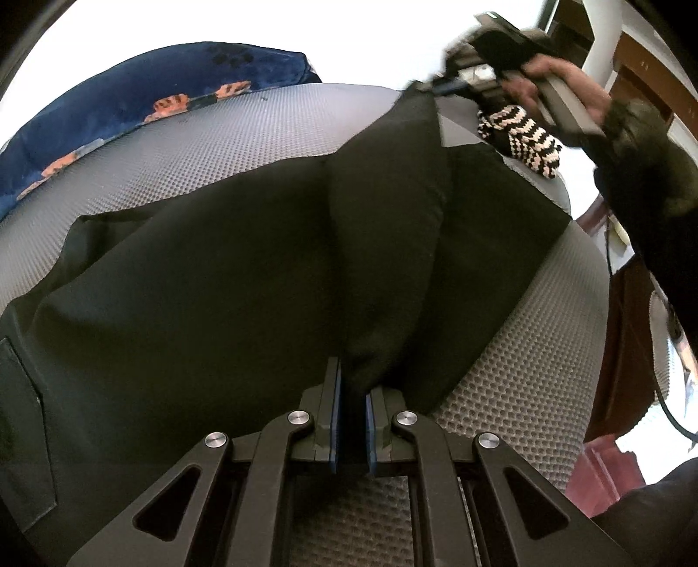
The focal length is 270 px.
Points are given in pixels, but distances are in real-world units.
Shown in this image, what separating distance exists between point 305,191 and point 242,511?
0.615ft

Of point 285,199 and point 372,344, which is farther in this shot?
point 285,199

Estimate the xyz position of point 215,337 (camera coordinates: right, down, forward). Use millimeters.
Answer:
(-69, 22, 126)

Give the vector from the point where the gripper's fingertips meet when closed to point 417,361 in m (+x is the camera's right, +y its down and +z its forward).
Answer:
(0.038, 0.002, 0.010)

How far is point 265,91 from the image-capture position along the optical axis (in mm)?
334

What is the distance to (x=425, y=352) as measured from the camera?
0.14 metres

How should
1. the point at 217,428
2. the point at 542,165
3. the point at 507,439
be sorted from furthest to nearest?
the point at 542,165
the point at 507,439
the point at 217,428

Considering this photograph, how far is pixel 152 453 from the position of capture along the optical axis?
8.7 cm

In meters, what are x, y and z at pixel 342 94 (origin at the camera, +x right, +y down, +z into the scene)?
(-0.012, -0.357, 0.386)

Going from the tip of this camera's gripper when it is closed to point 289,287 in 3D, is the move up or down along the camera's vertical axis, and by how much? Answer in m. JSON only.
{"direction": "up", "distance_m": 0.039}

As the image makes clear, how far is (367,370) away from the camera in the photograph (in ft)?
0.37

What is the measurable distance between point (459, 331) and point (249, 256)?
0.14m

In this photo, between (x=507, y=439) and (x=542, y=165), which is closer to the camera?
(x=507, y=439)

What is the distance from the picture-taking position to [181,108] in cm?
25.9

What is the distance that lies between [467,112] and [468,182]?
523 millimetres

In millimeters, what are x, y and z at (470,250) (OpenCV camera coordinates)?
(99, -36, 203)

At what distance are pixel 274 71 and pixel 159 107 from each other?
0.629 ft

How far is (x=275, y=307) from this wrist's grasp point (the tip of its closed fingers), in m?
0.05

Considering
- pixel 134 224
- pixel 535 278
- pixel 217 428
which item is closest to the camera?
pixel 217 428

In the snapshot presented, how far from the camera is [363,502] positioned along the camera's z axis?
101 millimetres

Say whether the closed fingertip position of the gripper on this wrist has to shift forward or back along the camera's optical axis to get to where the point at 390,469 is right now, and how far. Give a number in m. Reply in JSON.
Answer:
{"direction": "back", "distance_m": 0.063}

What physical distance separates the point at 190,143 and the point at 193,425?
289mm

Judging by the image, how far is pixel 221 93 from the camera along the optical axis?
28.6 cm

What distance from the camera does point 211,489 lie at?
48 millimetres

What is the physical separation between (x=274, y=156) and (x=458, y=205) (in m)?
0.19

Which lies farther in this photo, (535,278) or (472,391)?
(535,278)

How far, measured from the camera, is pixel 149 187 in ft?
0.61
